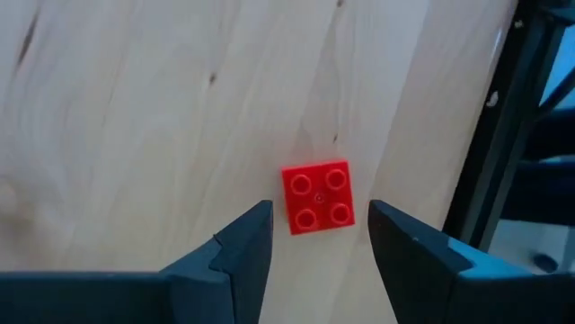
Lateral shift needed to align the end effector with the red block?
The left-right offset of the red block with respect to the end effector is 0.003 m right.
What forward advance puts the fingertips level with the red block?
In the gripper's forward direction, the gap from the tips to the red block measures 0.031 m.
